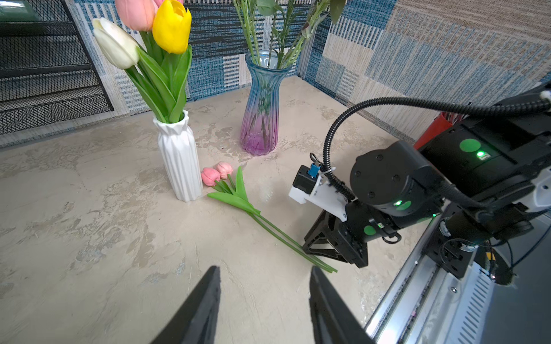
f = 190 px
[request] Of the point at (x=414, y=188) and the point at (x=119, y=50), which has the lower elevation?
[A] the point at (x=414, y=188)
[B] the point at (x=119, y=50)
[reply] [A]
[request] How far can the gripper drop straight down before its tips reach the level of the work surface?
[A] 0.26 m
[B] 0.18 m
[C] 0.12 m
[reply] [A]
